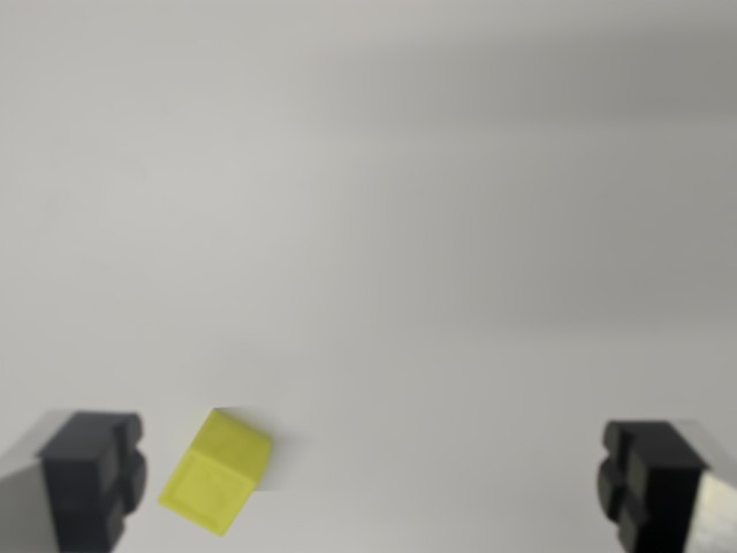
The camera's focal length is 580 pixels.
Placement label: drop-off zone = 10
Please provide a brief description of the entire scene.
A single yellow-green block rests on a plain, pale grey surface towards the lower left of the view. Two dark gripper fingers, spread apart, are visible at the lower left and lower right edges. The remainder of the surface is empty, with soft shadows falling across the right-hand side.

What's the depth of the small yellow cube @ (217, 474) in this frame?
0.412 m

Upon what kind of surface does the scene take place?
A plain, light grey surface

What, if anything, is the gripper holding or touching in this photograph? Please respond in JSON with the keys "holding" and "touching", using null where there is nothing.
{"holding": null, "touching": null}

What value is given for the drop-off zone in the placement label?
10

